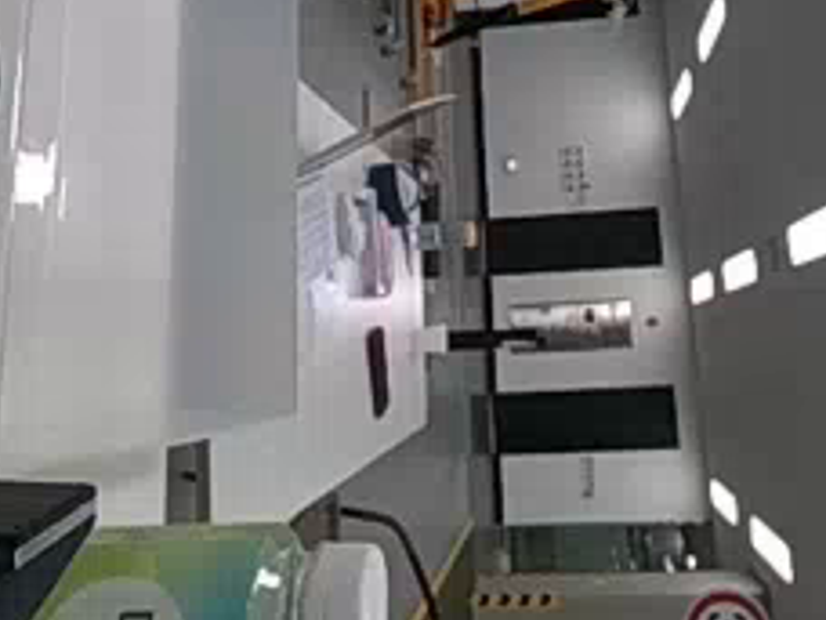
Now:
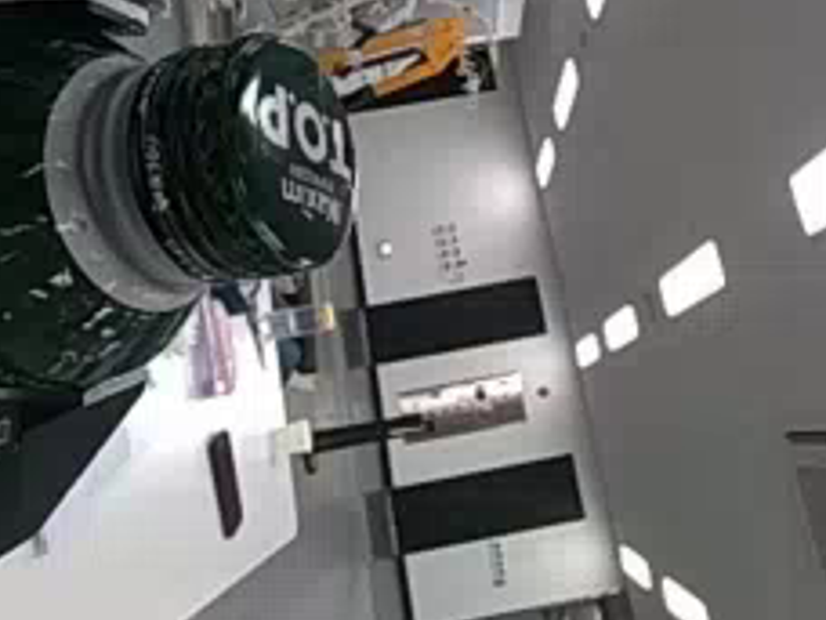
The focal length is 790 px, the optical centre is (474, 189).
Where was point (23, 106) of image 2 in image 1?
moved
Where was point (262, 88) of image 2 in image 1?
moved
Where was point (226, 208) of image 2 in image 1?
moved
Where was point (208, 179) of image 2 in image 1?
moved
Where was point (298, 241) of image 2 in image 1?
moved
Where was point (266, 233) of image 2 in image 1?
moved
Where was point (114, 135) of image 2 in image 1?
moved
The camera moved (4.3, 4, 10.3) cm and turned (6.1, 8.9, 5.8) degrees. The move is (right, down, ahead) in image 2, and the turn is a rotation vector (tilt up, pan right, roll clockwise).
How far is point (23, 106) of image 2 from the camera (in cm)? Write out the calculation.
Match in image 1: it moved, so can't triangulate
Depth by eye: about 12.6 cm
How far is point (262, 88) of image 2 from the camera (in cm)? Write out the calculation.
Match in image 1: it moved, so can't triangulate
Depth by eye: about 13.9 cm
